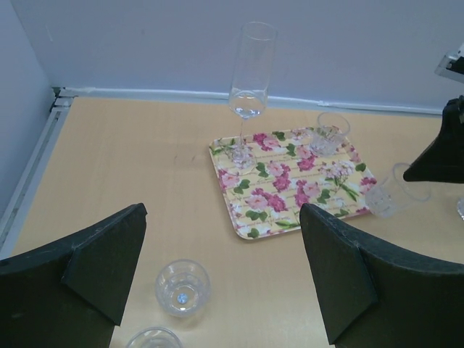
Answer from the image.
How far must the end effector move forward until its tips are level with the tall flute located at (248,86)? 26.7 cm.
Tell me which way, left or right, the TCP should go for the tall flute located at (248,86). Right.
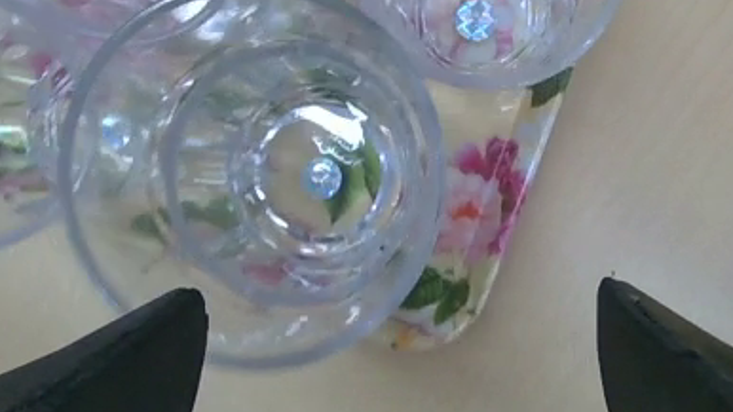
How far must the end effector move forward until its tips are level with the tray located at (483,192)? 7.9 cm.
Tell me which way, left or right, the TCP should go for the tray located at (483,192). Right.
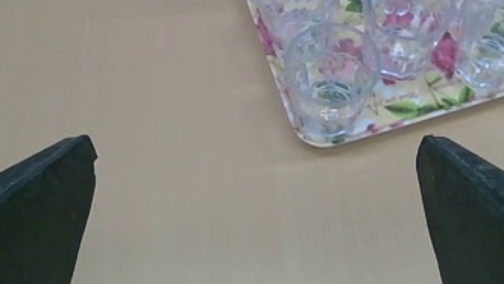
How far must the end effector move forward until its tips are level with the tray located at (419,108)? 18.6 cm.
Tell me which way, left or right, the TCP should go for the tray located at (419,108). Right.
